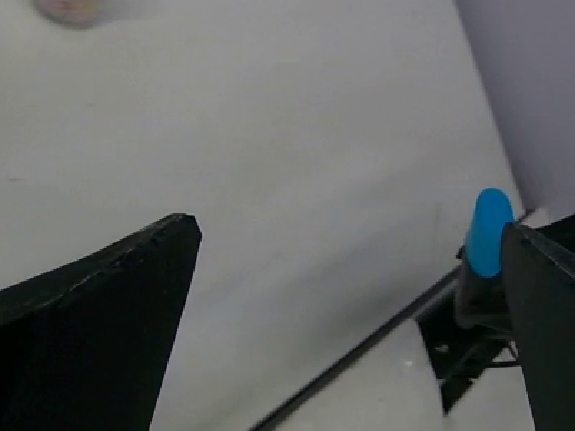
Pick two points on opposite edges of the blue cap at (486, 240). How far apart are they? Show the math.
Actual span ≈ 3.9 cm
Edge pixels: (477, 275), (500, 191)
Span in pixels = √((500 - 477)² + (275 - 191)²) = 87 px
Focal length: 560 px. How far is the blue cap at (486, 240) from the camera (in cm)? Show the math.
Distance from the camera = focal length × actual span / span in pixels = 560 × 3.9 / 87 = 25.1 cm
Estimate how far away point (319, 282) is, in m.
0.54
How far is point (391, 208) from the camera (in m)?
0.65
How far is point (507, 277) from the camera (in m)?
0.14
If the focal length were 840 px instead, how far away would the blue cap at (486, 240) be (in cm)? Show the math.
Distance from the camera = focal length × actual span / span in pixels = 840 × 3.9 / 87 = 37.7 cm
